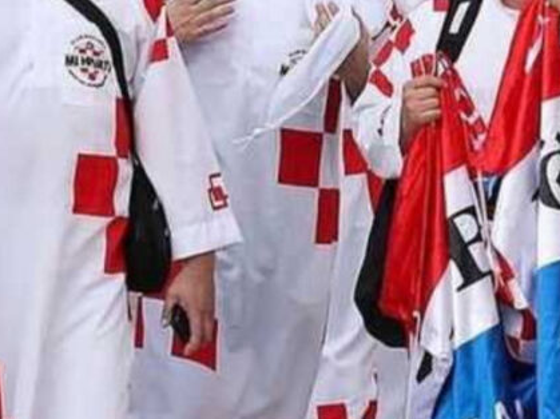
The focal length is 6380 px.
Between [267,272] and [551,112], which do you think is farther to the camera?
[267,272]

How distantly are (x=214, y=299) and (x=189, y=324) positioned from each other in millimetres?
745

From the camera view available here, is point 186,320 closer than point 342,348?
Yes

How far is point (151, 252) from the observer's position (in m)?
15.4

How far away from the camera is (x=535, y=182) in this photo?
14414 mm

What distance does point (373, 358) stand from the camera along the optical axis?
1992cm

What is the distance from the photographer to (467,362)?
14208 millimetres

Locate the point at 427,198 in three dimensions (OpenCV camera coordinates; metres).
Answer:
(0.33, -0.03, 14.54)

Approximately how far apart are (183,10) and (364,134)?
2089 mm

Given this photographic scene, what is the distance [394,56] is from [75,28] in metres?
0.77

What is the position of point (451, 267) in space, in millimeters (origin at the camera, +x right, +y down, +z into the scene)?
(385, 131, 14372)

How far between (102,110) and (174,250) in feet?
1.54

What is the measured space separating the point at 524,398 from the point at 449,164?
0.59m

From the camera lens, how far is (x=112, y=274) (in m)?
15.3

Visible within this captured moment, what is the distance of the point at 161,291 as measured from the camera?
1567cm

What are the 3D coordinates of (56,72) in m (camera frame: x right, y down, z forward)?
(-0.53, -0.32, 15.14)

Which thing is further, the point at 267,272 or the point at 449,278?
the point at 267,272

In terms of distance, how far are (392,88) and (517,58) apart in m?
0.59

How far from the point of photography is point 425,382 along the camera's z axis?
1451 cm

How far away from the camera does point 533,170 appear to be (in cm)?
1442

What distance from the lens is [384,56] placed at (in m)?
15.3
